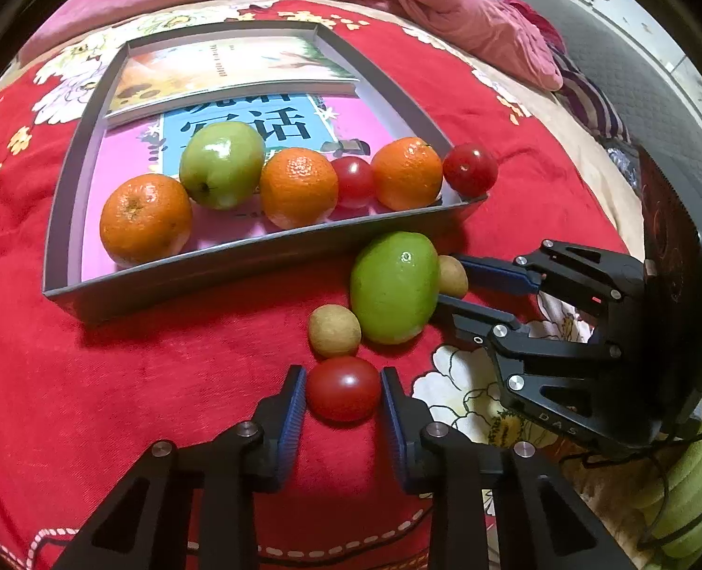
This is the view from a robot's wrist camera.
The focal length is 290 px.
<question>camera to pixel x=308, y=241 distance pls
Answer in mm.</question>
<answer>112</answer>
<question>Using depth, how far is pixel x=303, y=123 from pixel x=206, y=420 (mm)?</question>
<answer>184</answer>
<question>closer one? pixel x=436, y=453 / pixel x=435, y=195</question>
<answer>pixel x=436, y=453</answer>
